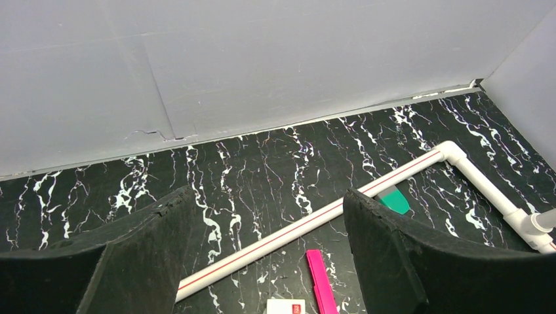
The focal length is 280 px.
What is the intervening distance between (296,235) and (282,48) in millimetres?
315

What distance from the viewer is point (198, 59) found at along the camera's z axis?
0.451m

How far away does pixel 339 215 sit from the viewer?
0.509 meters

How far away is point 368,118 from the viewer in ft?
2.098

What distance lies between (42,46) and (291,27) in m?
0.351

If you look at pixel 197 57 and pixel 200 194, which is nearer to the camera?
pixel 197 57

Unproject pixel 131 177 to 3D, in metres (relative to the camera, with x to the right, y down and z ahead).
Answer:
(-0.268, 0.034, 0.534)

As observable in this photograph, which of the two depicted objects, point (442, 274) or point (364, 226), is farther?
point (364, 226)

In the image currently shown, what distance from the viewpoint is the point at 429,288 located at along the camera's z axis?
6.7 cm

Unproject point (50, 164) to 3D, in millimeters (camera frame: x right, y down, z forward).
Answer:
(-426, 9, 536)

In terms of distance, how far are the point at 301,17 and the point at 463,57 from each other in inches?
17.06

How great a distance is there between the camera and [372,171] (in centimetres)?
56.5

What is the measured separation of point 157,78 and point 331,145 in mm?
354

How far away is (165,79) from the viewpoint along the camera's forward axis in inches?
18.26

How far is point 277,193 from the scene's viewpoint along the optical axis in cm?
53.0

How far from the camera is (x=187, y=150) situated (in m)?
0.572

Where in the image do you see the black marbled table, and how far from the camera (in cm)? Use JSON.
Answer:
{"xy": [261, 157], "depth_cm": 57.1}
